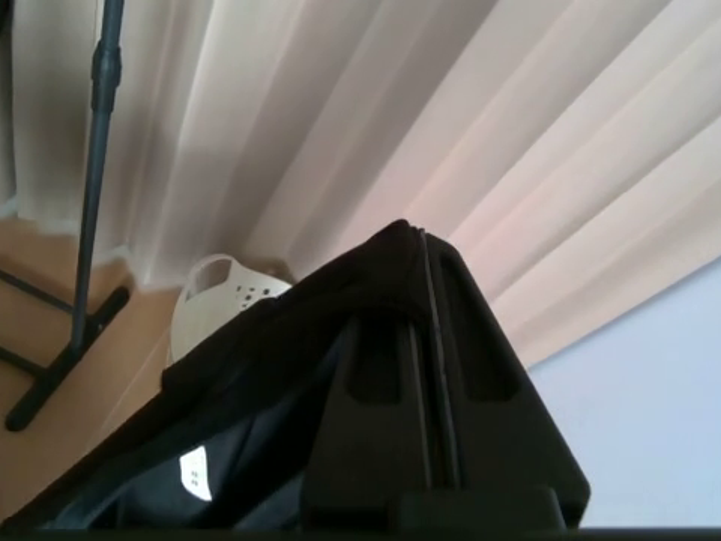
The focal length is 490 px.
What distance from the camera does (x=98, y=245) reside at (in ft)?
4.310

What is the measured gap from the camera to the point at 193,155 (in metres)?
1.026

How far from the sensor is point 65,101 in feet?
3.439

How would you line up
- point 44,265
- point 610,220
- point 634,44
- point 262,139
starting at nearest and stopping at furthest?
point 634,44
point 610,220
point 262,139
point 44,265

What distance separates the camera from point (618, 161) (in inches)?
31.61

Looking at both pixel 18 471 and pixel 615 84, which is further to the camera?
pixel 18 471

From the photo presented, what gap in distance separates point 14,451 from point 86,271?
447 millimetres

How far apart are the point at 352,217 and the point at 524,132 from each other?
385 mm

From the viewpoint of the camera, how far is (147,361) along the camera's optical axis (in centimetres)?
127.0

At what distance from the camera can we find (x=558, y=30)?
0.700m

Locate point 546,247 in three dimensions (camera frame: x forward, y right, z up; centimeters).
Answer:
(96.7, 37.0, 4.6)

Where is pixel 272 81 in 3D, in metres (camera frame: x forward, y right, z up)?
(0.946, -0.168, 0.361)

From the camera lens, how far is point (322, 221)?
110.4 centimetres

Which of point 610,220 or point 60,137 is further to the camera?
point 60,137

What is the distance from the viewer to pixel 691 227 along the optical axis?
854mm

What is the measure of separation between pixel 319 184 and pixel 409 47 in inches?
13.64

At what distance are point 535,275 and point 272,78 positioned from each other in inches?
25.97

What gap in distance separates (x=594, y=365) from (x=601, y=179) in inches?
17.03

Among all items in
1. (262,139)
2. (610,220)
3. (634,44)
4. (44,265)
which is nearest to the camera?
(634,44)

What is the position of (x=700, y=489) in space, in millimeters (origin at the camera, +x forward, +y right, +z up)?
(714, 510, -328)

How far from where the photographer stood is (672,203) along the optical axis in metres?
0.832

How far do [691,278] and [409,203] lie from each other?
562 millimetres

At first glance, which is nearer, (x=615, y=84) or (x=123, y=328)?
(x=615, y=84)
